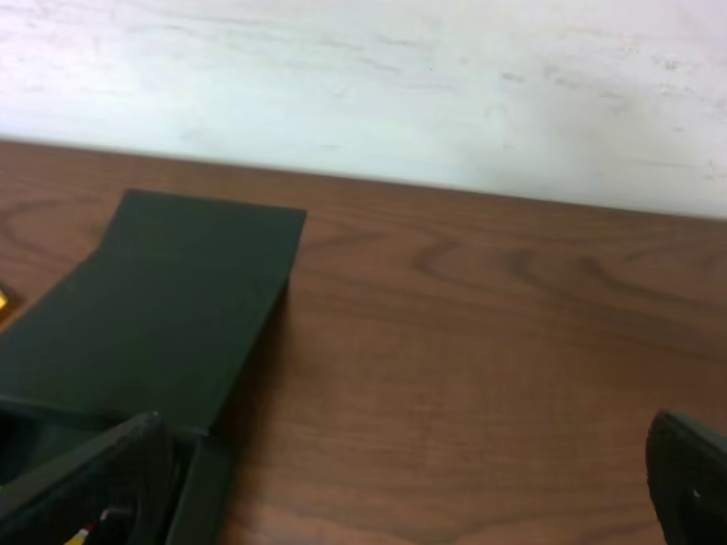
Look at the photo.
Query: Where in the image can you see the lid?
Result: (149, 327)
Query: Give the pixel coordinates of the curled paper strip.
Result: I can't answer that: there isn't a curled paper strip in the photo.
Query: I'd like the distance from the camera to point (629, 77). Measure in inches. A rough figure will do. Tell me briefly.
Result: 16 inches.
